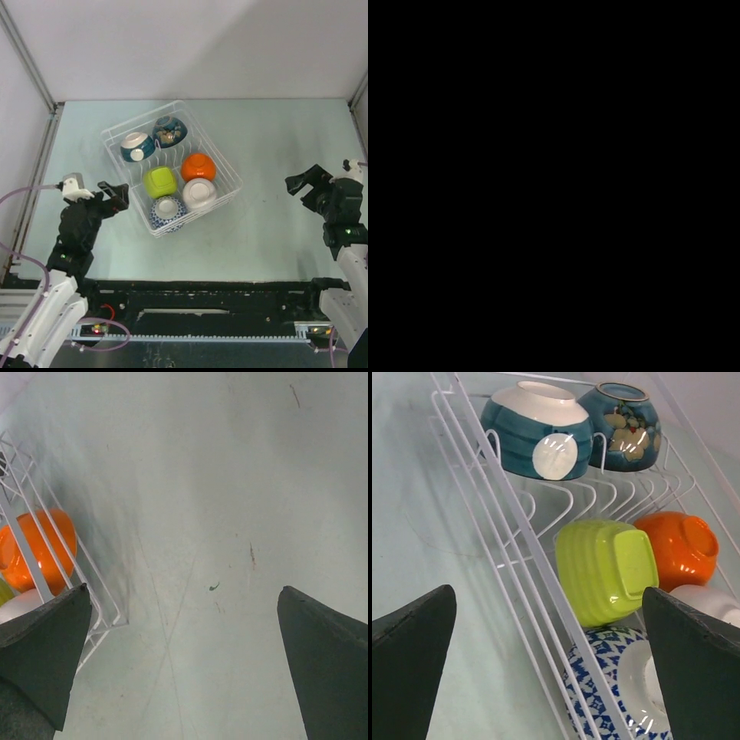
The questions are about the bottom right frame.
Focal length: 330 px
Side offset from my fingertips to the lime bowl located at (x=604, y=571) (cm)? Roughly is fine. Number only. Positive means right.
+5

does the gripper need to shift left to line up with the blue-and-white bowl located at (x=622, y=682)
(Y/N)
N

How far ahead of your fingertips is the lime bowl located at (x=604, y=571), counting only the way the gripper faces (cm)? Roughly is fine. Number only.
8

